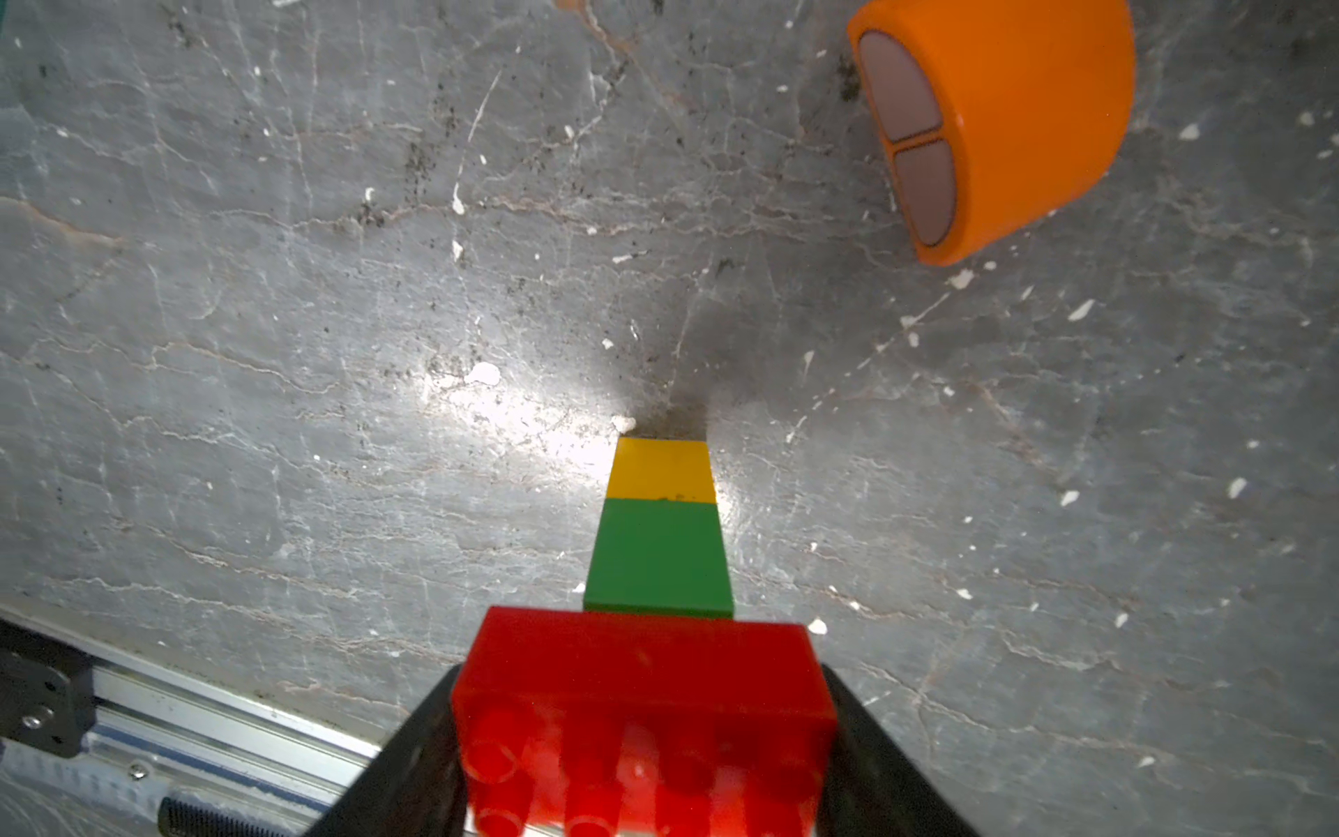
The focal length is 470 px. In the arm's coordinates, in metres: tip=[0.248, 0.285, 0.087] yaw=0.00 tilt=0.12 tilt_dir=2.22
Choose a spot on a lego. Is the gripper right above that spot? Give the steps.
Lego: at (662, 725)
Where the gripper would land: (647, 687)
Offset right in the picture ≈ 0.003 m
Offset up in the picture ≈ 0.010 m (measured parallel to the ground, though from here the point appears below the landing spot)
Picture right, in the arm's axes = (cos(yaw), sin(yaw)) = (cos(0.00), sin(0.00)) = (1.000, 0.000)
Picture up, in the arm's axes = (-sin(yaw), cos(yaw)) = (0.000, 1.000)
Move = offset right * picture right + offset up * picture up = 0.003 * (1.000, 0.000) + 0.010 * (0.000, 1.000) = (0.003, 0.010) m
Target = tip + move = (0.248, 0.285) + (0.003, 0.010) = (0.251, 0.295) m
Length of the move = sqrt(0.003^2 + 0.010^2) = 0.010 m
Lined up (within 0.02 m)? 0.010 < 0.02, so yes
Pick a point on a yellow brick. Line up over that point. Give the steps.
Yellow brick: at (657, 469)
Where the gripper would land: (647, 687)
Offset right in the picture ≈ -0.002 m
Offset up in the picture ≈ 0.016 m
Picture right, in the arm's axes = (cos(yaw), sin(yaw)) = (cos(0.00), sin(0.00)) = (1.000, 0.000)
Picture up, in the arm's axes = (-sin(yaw), cos(yaw)) = (0.000, 1.000)
Move = offset right * picture right + offset up * picture up = -0.002 * (1.000, 0.000) + 0.016 * (0.000, 1.000) = (-0.002, 0.016) m
Target = tip + move = (0.248, 0.285) + (-0.002, 0.016) = (0.246, 0.301) m
Length of the move = sqrt((-0.002)^2 + 0.016^2) = 0.016 m
Lined up before moving (within 0.02 m)? 0.016 < 0.02, so yes
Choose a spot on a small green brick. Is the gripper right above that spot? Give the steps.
Small green brick: at (657, 562)
Where the gripper would land: (647, 687)
Offset right in the picture ≈ 0.000 m
Offset up in the picture ≈ 0.013 m
Picture right, in the arm's axes = (cos(yaw), sin(yaw)) = (cos(0.00), sin(0.00)) = (1.000, 0.000)
Picture up, in the arm's axes = (-sin(yaw), cos(yaw)) = (0.000, 1.000)
Move = offset right * picture right + offset up * picture up = 0.000 * (1.000, 0.000) + 0.013 * (0.000, 1.000) = (0.000, 0.013) m
Target = tip + move = (0.248, 0.285) + (0.000, 0.013) = (0.248, 0.298) m
Length of the move = sqrt(0.000^2 + 0.013^2) = 0.013 m
Lined up (within 0.02 m)? 0.013 < 0.02, so yes
